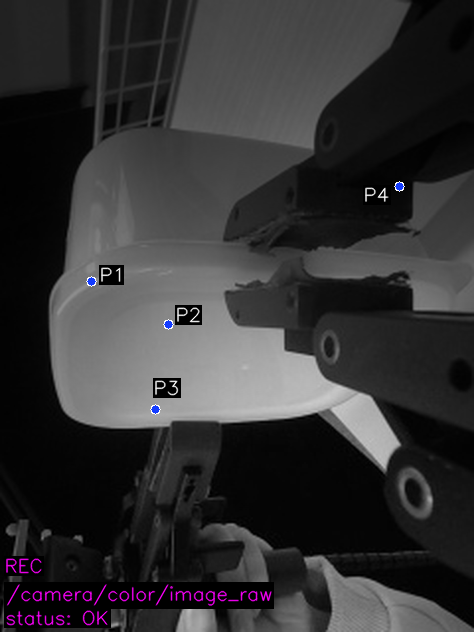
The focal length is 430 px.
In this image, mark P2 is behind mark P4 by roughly 7.0 centimeters.
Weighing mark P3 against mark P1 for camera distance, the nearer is mark P1.
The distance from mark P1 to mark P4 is 7.8 centimeters.
